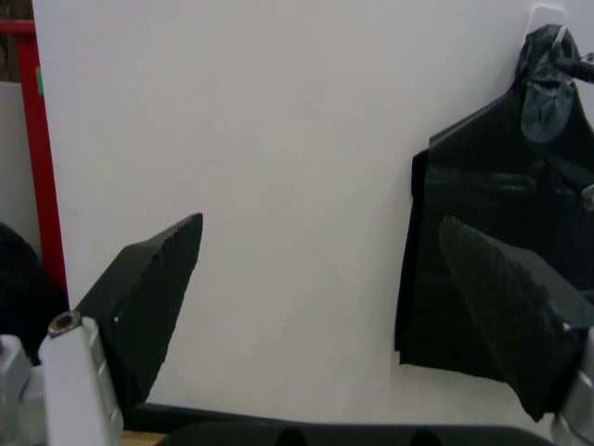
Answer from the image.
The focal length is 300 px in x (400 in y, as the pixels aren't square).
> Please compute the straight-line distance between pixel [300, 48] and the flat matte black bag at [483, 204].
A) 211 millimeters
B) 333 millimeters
B
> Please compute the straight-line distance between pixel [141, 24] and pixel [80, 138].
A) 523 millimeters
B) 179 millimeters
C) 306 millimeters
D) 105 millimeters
B
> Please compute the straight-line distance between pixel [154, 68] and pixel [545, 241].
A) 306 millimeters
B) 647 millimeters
B
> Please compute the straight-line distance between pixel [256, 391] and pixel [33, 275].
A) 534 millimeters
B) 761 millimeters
A
